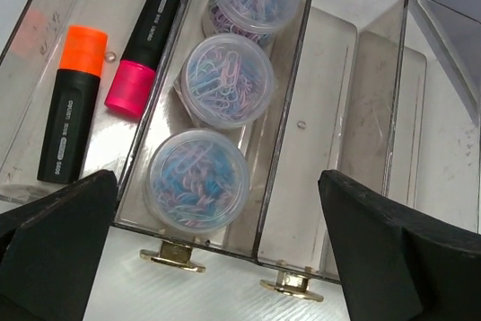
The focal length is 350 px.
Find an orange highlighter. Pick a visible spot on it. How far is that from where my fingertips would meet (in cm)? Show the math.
Where the fingertips would meet: pixel (216, 176), depth ~ 14.9 cm
Orange highlighter: pixel (77, 83), depth ~ 22.7 cm
Forward = object depth - fingertip depth = 22.7 - 14.9 = 7.8 cm
Right of the fingertips ~ -9.4 cm
Down from the fingertips ~ -5.2 cm
Distance = sqrt(forward**2 + right**2 + down**2) = sqrt(7.8**2 + (-9.4)**2 + (-5.2)**2) = 13.3 cm
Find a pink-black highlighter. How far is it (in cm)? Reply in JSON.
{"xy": [126, 97], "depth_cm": 23.4}
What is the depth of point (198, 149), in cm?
20.6
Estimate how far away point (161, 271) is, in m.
0.236
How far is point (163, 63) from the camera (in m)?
0.203
